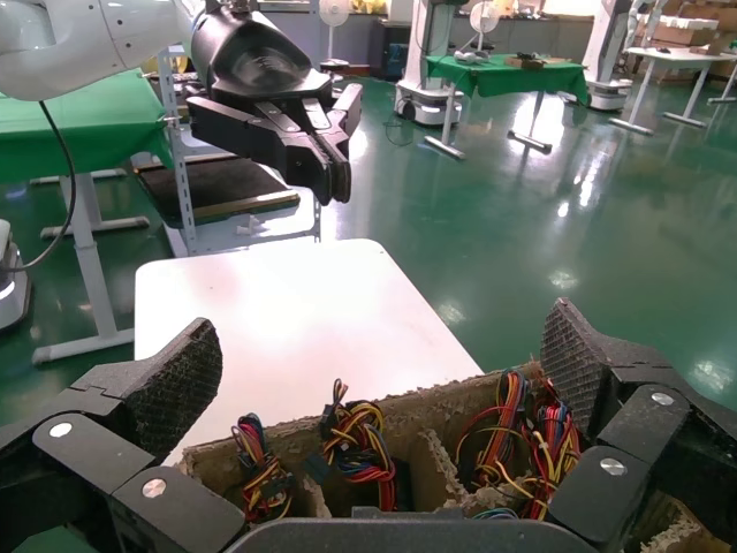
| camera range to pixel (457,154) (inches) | 149.9 |
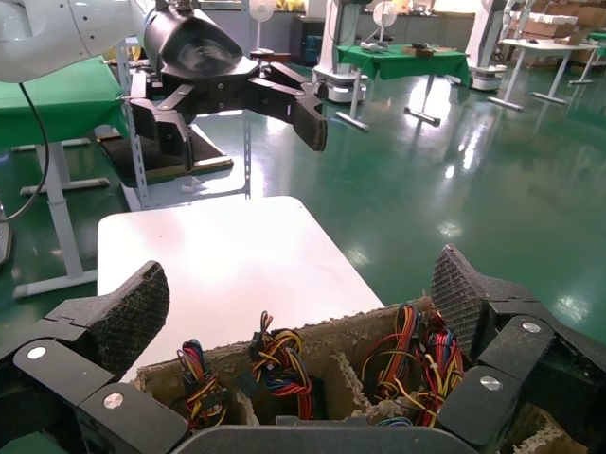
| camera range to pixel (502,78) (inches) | 236.5 |
